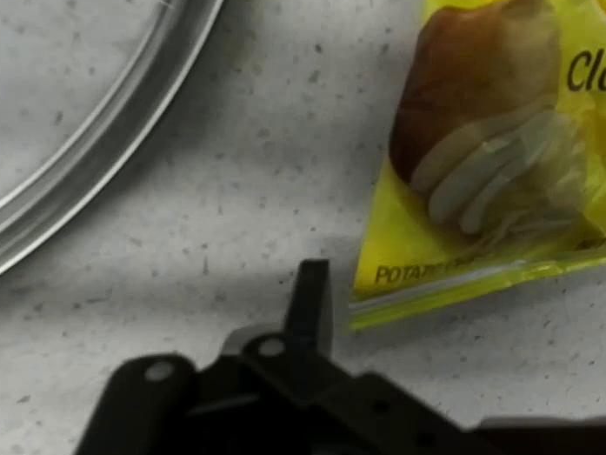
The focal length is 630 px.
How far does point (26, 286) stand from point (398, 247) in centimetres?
9.6

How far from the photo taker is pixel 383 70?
172mm

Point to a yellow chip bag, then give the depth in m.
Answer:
[508, 139], 0.139 m

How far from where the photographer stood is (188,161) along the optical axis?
0.555 feet

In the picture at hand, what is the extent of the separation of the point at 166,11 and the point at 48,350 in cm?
9.7

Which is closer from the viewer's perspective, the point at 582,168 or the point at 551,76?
the point at 551,76

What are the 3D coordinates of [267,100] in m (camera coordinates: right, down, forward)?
(-0.009, -0.033, 0.167)

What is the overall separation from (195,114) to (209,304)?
5.8 centimetres

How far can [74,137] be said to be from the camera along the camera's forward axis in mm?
158

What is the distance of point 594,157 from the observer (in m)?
0.16

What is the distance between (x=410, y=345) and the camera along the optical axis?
0.737ft

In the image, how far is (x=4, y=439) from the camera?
193mm

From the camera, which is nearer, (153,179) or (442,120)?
(442,120)

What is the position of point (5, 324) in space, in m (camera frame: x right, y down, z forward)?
(-0.076, 0.025, 0.177)

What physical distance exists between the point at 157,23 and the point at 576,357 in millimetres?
209

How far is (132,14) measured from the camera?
0.487 feet

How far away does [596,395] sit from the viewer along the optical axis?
27.4 centimetres

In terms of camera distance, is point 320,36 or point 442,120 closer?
point 442,120
